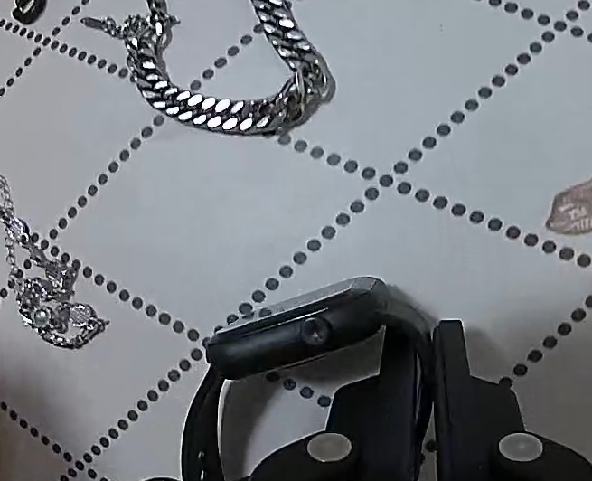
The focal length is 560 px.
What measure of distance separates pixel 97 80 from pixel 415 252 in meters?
0.109

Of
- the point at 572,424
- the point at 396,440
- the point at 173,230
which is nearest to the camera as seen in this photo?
the point at 396,440

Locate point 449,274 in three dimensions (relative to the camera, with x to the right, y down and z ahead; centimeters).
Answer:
(3.7, 0.8, 13.1)

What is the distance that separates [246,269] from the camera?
0.144 m

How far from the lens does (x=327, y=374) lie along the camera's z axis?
0.450ft

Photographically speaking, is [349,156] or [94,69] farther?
[94,69]

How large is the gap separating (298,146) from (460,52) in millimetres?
49

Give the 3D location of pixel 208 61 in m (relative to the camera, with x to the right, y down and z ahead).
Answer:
(-0.026, -0.050, 0.152)

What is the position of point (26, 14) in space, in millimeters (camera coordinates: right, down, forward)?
(-102, -76, 173)

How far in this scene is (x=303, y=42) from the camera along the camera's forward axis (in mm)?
143

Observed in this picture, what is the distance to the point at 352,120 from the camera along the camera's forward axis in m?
0.140

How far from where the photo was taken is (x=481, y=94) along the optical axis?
0.132 meters

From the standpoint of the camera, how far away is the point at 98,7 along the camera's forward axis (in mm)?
165

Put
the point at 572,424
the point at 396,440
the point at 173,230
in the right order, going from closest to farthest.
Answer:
the point at 396,440 < the point at 572,424 < the point at 173,230

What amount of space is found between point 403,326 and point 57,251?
108 millimetres

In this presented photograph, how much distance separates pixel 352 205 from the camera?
5.46 inches

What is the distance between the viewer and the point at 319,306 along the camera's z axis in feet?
0.366

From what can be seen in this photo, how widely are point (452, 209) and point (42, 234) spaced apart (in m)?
0.123

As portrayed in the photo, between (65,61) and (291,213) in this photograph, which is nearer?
(291,213)

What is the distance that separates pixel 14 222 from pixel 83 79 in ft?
0.165

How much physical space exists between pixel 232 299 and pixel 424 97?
0.235 ft

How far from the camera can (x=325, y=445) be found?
0.272 feet

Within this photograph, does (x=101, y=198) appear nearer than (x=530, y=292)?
No
